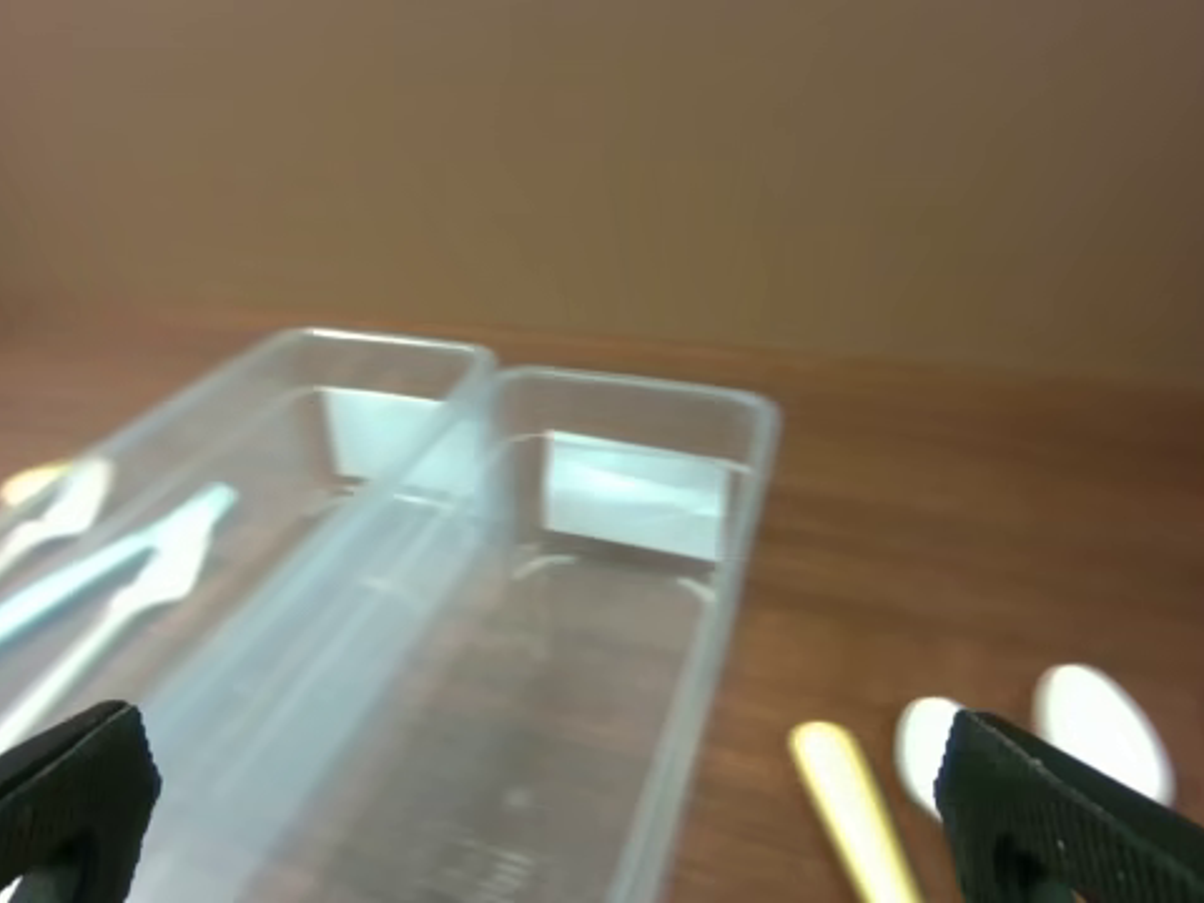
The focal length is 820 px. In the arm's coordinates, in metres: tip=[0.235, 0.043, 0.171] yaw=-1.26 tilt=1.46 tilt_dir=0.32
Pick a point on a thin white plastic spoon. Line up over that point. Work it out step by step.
Thin white plastic spoon: at (931, 713)
Going straight down, the gripper lands: below the picture
Offset right in the picture: about 0.143 m
Offset up in the picture: about 0.157 m
Picture right, in the arm's axes = (cos(yaw), sin(yaw)) = (cos(-1.26), sin(-1.26)) = (0.306, -0.952)
Picture up, in the arm's axes = (-sin(yaw), cos(yaw)) = (0.952, 0.306)
Move = offset right * picture right + offset up * picture up = 0.143 * (0.306, -0.952) + 0.157 * (0.952, 0.306) = (0.193, -0.088) m
New position = tip + move = (0.235, 0.043) + (0.193, -0.088) = (0.428, -0.045) m
Length of the move = sqrt(0.193^2 + (-0.088)^2) = 0.212 m
Lined up before the move (within 0.02 m)? 0.212 >= 0.02, so no
